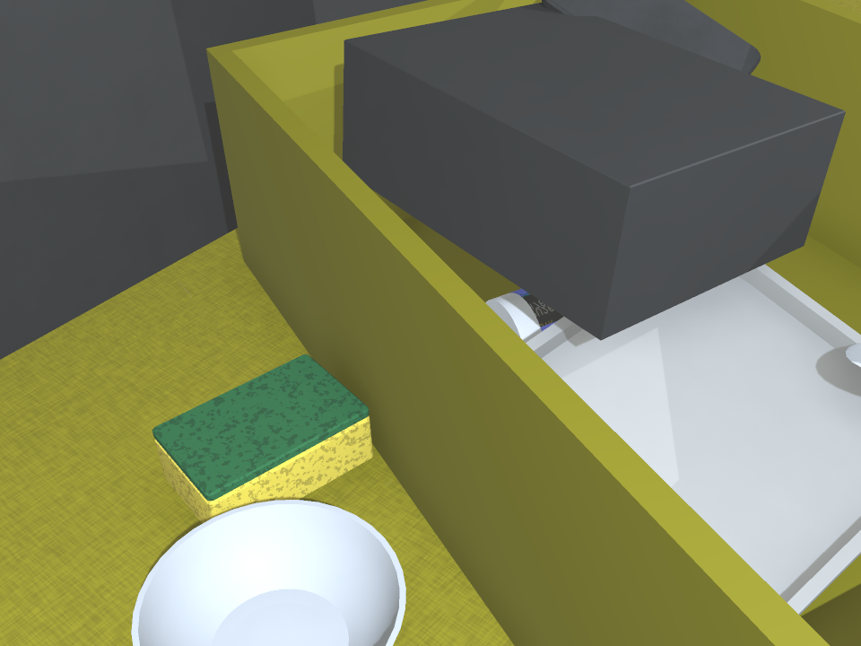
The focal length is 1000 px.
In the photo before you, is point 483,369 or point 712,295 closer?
point 483,369

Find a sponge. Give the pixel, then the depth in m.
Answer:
(265, 440), 0.550 m

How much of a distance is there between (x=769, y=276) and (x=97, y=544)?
418 millimetres

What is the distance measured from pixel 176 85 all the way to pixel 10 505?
1.458 feet

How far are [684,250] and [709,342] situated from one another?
0.081 meters

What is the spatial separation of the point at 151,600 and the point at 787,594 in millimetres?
309

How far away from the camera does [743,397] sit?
563 millimetres

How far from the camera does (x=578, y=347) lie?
1.904 feet

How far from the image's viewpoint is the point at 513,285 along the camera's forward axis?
72.4 centimetres

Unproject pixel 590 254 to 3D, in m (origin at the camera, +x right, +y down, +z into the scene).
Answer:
(0.081, -0.035, 0.504)

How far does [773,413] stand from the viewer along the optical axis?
55.6cm

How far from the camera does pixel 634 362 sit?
575mm

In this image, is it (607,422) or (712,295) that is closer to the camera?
(607,422)

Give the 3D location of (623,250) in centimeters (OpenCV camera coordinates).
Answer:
(9.5, -3.6, 49.1)

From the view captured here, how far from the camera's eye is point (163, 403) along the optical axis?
2.094 feet

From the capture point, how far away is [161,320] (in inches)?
27.94

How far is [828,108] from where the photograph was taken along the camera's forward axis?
57.0cm

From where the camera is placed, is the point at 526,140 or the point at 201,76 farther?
the point at 201,76
